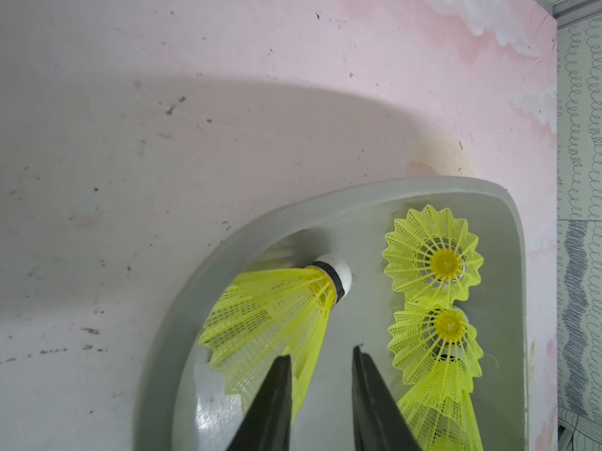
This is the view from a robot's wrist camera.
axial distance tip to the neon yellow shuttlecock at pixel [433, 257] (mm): 103
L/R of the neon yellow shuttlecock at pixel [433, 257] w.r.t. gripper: right
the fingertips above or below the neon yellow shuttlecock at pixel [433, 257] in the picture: below
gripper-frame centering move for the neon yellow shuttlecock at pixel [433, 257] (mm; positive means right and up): 79, -28
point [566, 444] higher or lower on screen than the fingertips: lower
